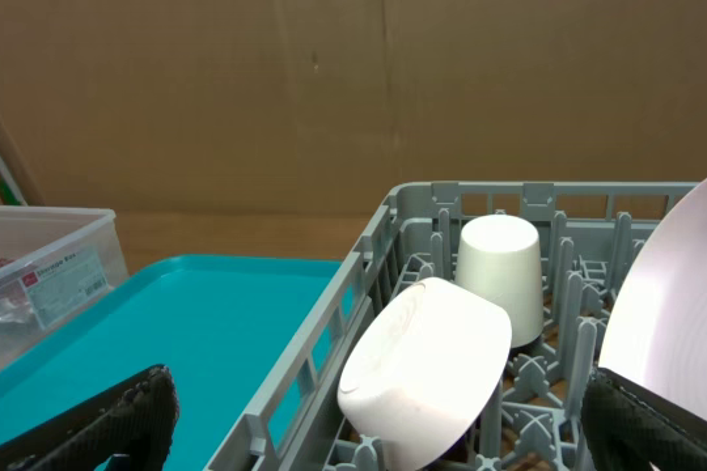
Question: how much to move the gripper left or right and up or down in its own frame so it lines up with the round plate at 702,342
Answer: 0.169m right, then 0.072m down.

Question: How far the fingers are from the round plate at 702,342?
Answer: ~0.212m.

